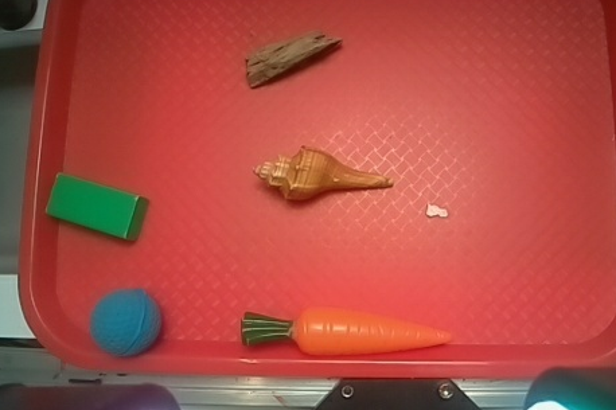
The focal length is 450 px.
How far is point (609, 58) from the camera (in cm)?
30.1
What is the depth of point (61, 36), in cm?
29.3
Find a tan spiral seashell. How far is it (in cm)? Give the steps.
Location: (315, 174)
Edge pixels: (319, 151), (326, 192)
Apparent size = √((326 − 319)² + (192 − 151)²) = 42 px
Real size ≈ 2.6 cm
Distance from the camera = focal length × real size / apparent size = 450 × 2.6 / 42 = 27.9 cm
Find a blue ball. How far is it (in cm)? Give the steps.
Location: (128, 321)
Edge pixels: (90, 323), (162, 323)
Apparent size = 162 − 90 = 72 px
Real size ≈ 4.1 cm
Distance from the camera = focal length × real size / apparent size = 450 × 4.1 / 72 = 25.6 cm
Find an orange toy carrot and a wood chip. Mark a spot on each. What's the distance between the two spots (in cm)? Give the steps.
Orange toy carrot: at (357, 332), depth ≈ 26.4 cm
Wood chip: at (292, 58), depth ≈ 28.8 cm
Difference across the image ≈ 18.0 cm
Depth difference = 28.8 − 26.4 = 2.4 cm
Straight-line distance = √(difference across the image² + depth difference²) = √(18.0² + 2.4²) = 18.2 cm
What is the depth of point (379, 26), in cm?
30.4
